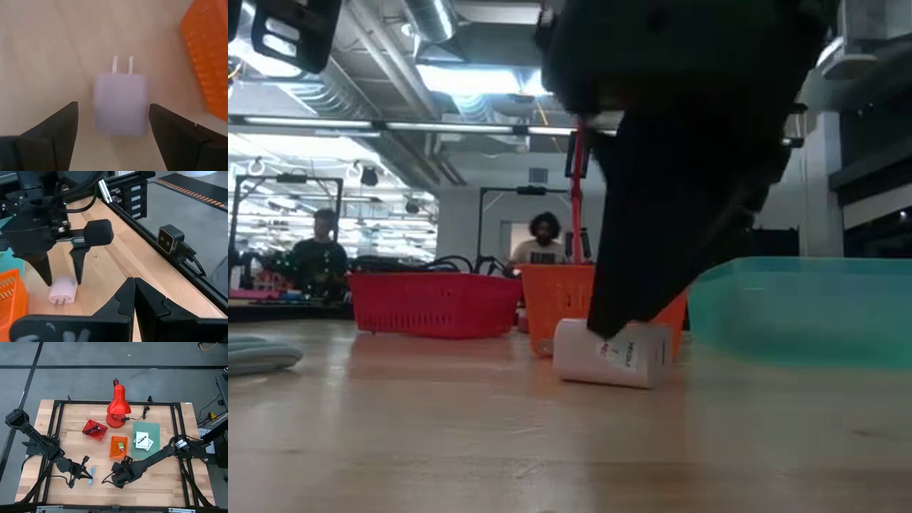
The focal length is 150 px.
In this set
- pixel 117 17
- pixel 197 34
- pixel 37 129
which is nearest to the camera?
pixel 37 129

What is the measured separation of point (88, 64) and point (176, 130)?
0.088 meters

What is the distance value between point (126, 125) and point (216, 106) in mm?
79

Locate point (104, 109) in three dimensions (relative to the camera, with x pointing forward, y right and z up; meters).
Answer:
(0.109, -0.007, -0.017)

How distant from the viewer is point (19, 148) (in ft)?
0.109

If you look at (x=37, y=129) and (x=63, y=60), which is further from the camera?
(x=63, y=60)

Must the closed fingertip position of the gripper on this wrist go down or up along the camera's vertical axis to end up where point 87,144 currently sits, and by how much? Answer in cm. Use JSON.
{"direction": "down", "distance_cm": 3.2}

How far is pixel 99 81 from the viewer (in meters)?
0.110

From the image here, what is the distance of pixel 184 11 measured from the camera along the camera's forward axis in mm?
149

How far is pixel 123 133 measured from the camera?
0.358 ft

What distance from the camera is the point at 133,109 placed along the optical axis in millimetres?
110

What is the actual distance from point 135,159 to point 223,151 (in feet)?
0.308

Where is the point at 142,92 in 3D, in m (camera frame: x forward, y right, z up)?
(0.112, 0.020, -0.005)

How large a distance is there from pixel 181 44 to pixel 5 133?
6.80 inches

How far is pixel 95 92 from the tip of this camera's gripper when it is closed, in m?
0.020

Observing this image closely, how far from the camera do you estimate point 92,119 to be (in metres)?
0.132

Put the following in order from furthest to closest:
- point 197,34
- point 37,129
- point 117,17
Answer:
point 117,17 > point 197,34 > point 37,129

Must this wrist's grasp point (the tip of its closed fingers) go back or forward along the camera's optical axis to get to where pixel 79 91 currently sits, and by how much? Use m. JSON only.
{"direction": "forward", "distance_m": 0.022}

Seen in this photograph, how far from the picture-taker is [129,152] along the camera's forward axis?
13.4 cm

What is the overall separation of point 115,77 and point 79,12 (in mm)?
72

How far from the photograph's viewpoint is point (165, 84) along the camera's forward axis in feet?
0.467

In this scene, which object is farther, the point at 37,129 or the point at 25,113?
the point at 25,113

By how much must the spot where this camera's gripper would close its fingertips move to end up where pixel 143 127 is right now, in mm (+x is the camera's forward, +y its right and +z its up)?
(1, 19, -11)

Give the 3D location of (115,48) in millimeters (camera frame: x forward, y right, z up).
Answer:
(138, 1, 33)

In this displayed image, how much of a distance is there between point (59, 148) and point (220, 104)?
121 millimetres

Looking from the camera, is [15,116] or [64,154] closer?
[64,154]

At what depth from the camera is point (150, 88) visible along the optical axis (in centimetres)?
14.0
